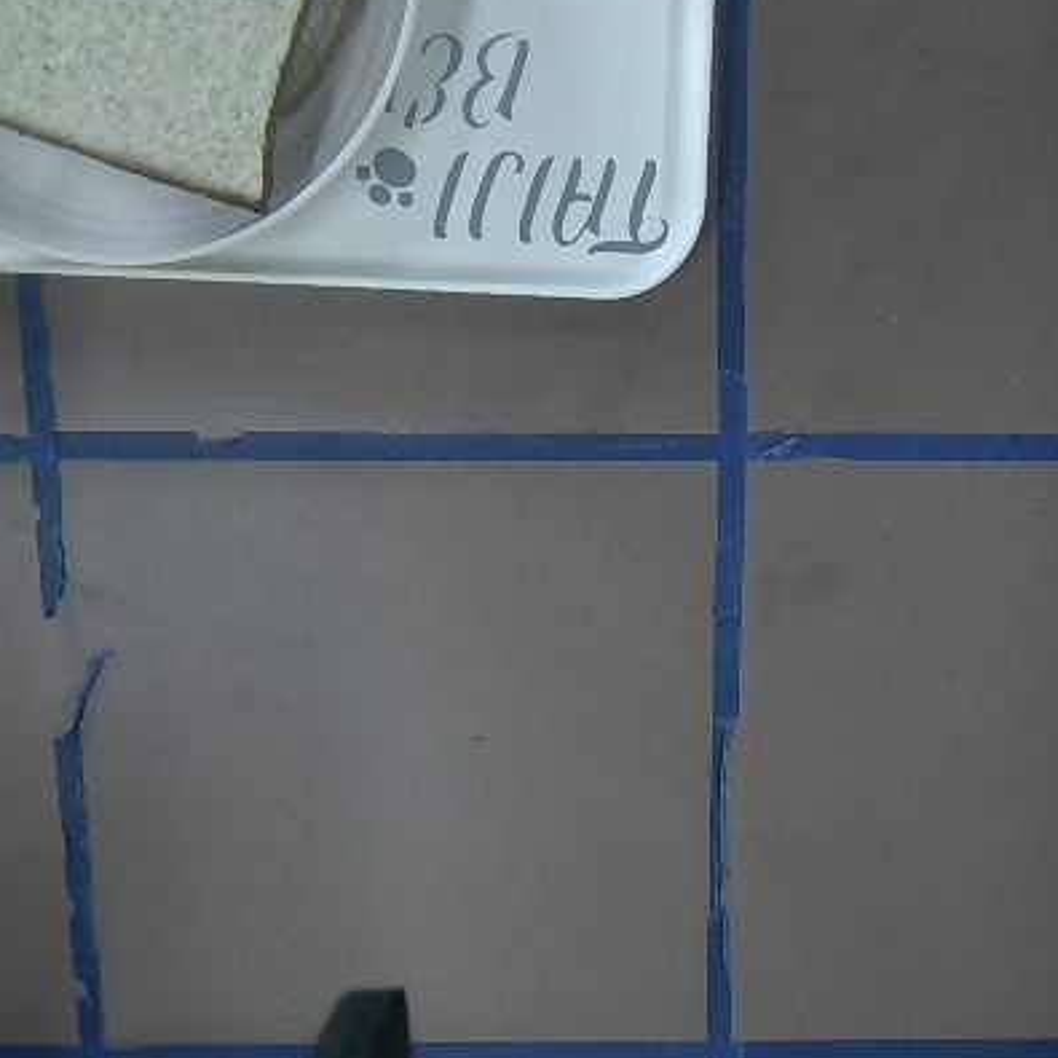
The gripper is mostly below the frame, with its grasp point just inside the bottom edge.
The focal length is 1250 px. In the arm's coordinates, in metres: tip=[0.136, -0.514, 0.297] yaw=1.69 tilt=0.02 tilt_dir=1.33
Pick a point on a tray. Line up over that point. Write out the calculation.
Tray: at (531, 162)
Spot straight below the gripper: (704, 623)
Offset right in the image ≈ -0.055 m
Offset up in the image ≈ 0.164 m
Image right, in the arm's axes = (cos(yaw), sin(yaw)) = (cos(1.69), sin(1.69)) = (-0.119, 0.993)
Image up, in the arm's axes = (-sin(yaw), cos(yaw)) = (-0.993, -0.119)
Move = offset right * image right + offset up * image up = -0.055 * (-0.119, 0.993) + 0.164 * (-0.993, -0.119) = (-0.156, -0.074) m
Target = tip + move = (0.136, -0.514) + (-0.156, -0.074) = (-0.020, -0.588) m
Length of the move = sqrt((-0.156)^2 + (-0.074)^2) = 0.173 m
Lined up already (within 0.02 m)? 0.173 >= 0.02, so no
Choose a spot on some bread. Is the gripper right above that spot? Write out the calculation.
Bread: at (127, 41)
Spot straight below the gripper: (704, 623)
Offset right in the image ≈ -0.170 m
Offset up in the image ≈ 0.193 m
Image right, in the arm's axes = (cos(yaw), sin(yaw)) = (cos(1.69), sin(1.69)) = (-0.119, 0.993)
Image up, in the arm's axes = (-sin(yaw), cos(yaw)) = (-0.993, -0.119)
Move = offset right * image right + offset up * image up = -0.170 * (-0.119, 0.993) + 0.193 * (-0.993, -0.119) = (-0.171, -0.192) m
Target = tip + move = (0.136, -0.514) + (-0.171, -0.192) = (-0.035, -0.706) m
Length of the move = sqrt((-0.171)^2 + (-0.192)^2) = 0.257 m
Lined up (within 0.02 m)? 0.257 >= 0.02, so no
